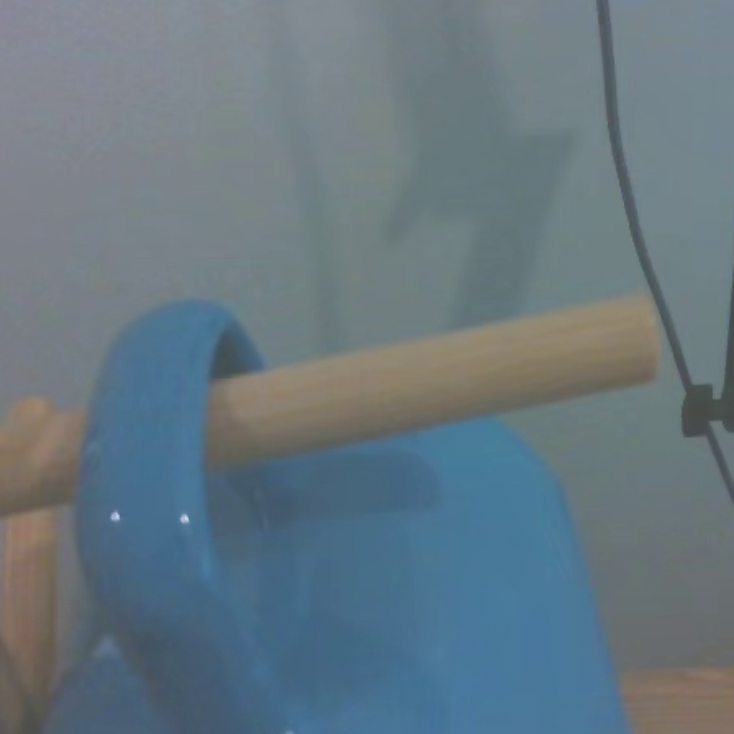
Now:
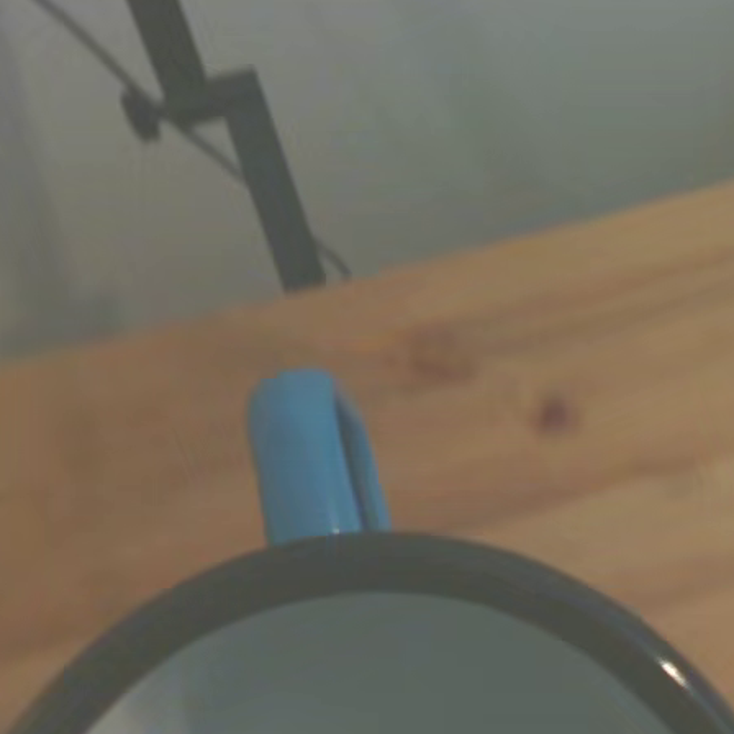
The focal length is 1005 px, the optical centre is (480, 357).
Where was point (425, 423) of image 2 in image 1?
out of view
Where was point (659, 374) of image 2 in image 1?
out of view
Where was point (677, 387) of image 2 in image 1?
out of view
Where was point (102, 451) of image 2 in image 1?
out of view
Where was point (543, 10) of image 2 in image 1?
out of view
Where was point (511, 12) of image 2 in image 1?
out of view
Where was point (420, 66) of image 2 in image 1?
out of view
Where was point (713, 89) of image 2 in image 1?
out of view
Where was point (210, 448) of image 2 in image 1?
out of view
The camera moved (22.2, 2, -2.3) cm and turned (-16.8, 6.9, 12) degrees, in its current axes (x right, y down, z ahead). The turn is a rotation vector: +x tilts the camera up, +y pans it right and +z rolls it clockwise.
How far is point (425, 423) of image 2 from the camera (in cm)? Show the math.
Match in image 1: out of view, so can't triangulate
Estimated depth ≈ 44.9 cm
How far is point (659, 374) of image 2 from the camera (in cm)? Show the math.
Match in image 1: out of view, so can't triangulate
Estimated depth ≈ 45.9 cm
